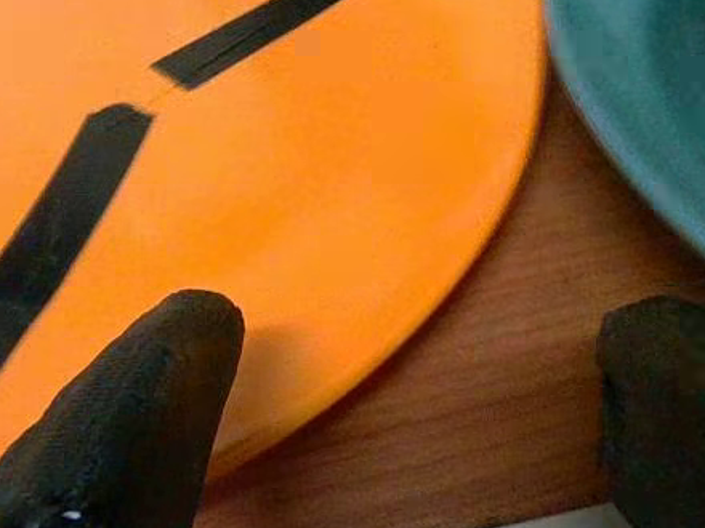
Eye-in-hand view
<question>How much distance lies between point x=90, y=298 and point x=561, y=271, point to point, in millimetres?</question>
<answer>94 millimetres</answer>
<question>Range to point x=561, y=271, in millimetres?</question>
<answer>125 millimetres</answer>
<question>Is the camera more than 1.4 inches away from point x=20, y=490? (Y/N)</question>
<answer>Y</answer>
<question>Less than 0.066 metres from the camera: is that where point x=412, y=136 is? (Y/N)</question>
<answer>N</answer>
